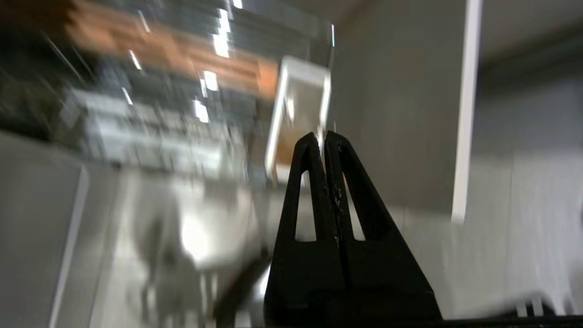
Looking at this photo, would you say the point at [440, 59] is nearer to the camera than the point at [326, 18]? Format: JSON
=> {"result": true}
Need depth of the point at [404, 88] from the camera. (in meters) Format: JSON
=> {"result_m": 0.408}
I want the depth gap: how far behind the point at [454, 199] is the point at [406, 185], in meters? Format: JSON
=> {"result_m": 0.065}
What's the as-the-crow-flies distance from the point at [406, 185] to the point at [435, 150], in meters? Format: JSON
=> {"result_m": 0.055}
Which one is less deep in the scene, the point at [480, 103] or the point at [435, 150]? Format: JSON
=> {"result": "point at [435, 150]"}
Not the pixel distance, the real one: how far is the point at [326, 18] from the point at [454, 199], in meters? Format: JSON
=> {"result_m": 0.436}
